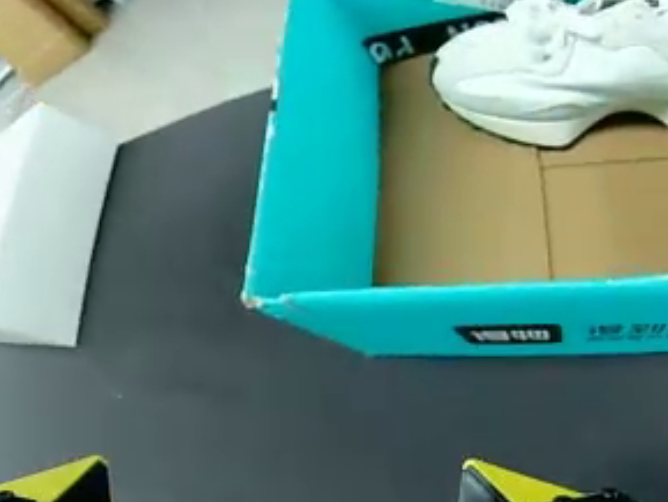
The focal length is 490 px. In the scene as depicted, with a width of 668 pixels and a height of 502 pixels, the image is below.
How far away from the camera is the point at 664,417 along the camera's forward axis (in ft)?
0.844

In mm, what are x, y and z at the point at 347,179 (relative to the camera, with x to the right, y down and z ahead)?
(11, -53, 361)

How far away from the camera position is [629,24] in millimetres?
244

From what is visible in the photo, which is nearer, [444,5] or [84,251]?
[444,5]

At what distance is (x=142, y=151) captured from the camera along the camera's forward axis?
2.068ft

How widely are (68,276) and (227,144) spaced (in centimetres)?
26.9

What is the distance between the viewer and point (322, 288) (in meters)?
0.312

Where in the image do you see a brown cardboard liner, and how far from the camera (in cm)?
(585,202), 32.7 cm

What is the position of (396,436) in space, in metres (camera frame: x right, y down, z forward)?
(0.048, 0.135, 0.342)

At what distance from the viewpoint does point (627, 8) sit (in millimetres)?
252

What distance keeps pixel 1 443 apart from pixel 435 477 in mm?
677

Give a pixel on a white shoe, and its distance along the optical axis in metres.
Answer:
[615, 45], 0.256 metres

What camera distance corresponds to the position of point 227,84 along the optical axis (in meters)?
1.910

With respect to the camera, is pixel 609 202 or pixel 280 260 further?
pixel 609 202

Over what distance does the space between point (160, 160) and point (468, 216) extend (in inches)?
16.03

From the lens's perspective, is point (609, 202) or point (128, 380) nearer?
point (609, 202)

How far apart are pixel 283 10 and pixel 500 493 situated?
2.137 metres

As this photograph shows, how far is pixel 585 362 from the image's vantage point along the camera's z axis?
297mm

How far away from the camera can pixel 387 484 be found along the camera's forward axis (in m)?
0.330
